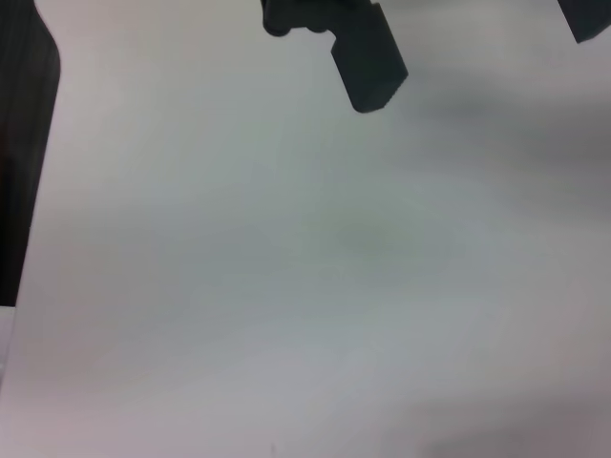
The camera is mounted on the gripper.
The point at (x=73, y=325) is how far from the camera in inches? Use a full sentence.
The distance between the lens and the point at (x=73, y=325) is 9.0 inches.

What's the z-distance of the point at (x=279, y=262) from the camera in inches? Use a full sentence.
The z-distance from the camera to the point at (x=279, y=262) is 9.2 inches.

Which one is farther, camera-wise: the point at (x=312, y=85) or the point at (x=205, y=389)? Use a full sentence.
Depth comparison of the point at (x=312, y=85) and the point at (x=205, y=389): the farther is the point at (x=312, y=85).

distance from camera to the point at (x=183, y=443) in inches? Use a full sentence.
Measured from the camera, the point at (x=183, y=443) is 8.3 inches away.

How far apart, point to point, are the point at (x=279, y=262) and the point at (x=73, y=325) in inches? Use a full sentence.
The 3D distance between the point at (x=279, y=262) and the point at (x=73, y=325) comes to 3.3 inches.

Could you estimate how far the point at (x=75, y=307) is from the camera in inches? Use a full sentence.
The depth of the point at (x=75, y=307) is 9.2 inches.

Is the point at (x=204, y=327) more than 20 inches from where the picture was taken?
No.

